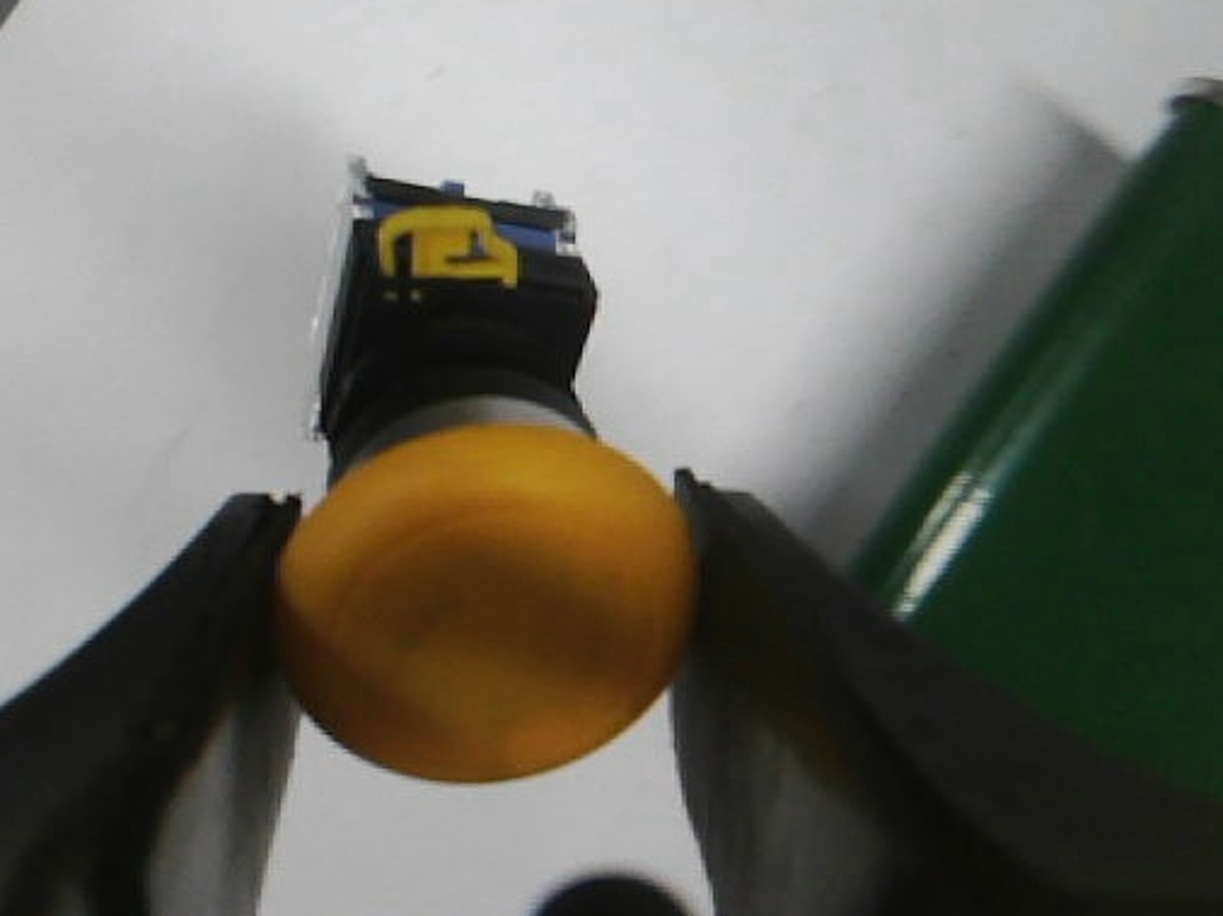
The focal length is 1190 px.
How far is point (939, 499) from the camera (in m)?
0.257
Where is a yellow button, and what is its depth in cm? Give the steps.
Location: (487, 593)
Edge pixels: (279, 603), (692, 603)
Size in the image = 692 - 279 = 413 px
Actual size ~ 3.6 cm
Distance from the camera = focal length * actual size / size in the image = 1190 * 3.6 / 413 = 10.4 cm
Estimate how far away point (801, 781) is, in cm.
7.8
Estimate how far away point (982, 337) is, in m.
0.315
